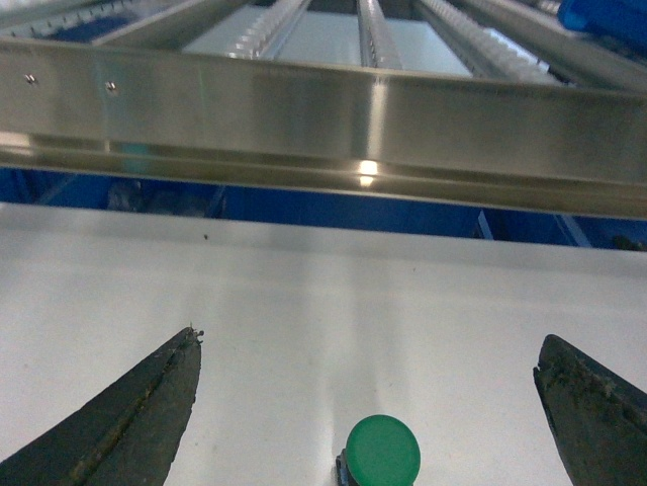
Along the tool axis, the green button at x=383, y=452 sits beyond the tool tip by 2in.
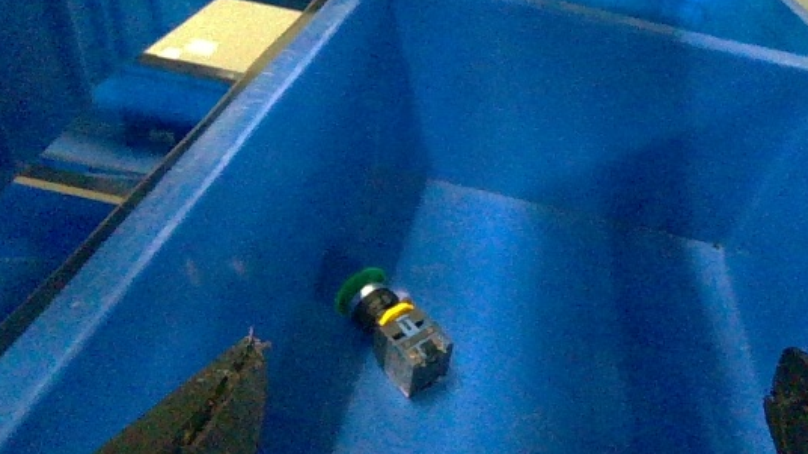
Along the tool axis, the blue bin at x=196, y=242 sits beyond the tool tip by 4in.
